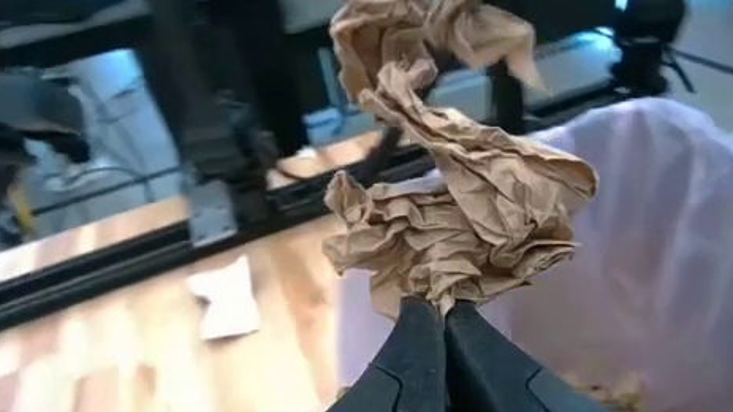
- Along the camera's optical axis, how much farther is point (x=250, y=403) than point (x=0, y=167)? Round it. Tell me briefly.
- Roughly 22 centimetres.
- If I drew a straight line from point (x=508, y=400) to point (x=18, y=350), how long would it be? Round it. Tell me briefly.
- Somewhere around 67 centimetres.
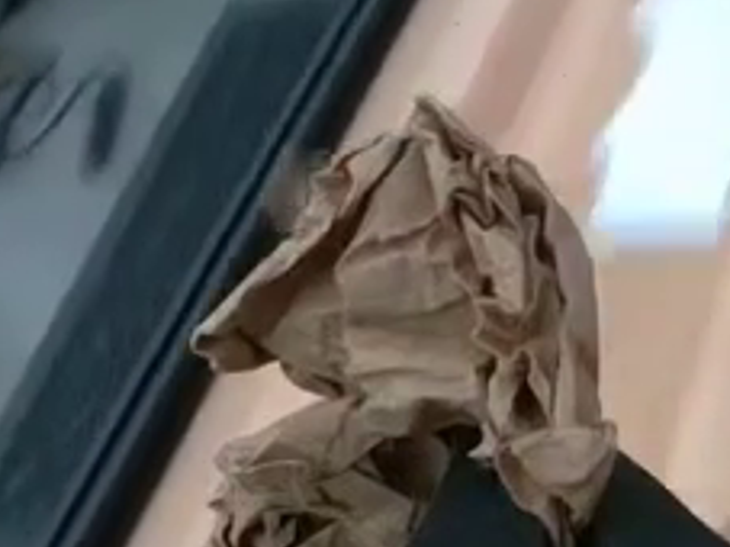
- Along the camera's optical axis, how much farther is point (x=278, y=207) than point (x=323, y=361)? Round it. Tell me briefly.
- Roughly 31 centimetres.
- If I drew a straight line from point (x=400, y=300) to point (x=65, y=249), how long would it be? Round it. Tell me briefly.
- Somewhere around 205 centimetres.
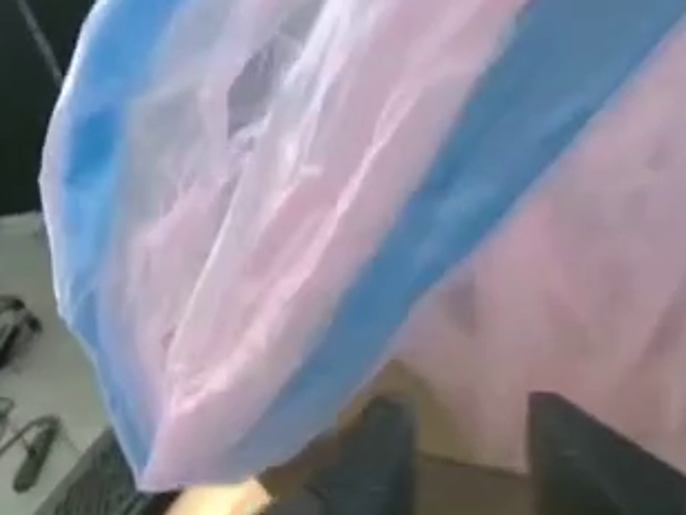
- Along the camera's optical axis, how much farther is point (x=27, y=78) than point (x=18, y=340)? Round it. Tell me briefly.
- Roughly 58 centimetres.
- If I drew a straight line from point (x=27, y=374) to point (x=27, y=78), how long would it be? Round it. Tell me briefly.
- Somewhere around 152 centimetres.
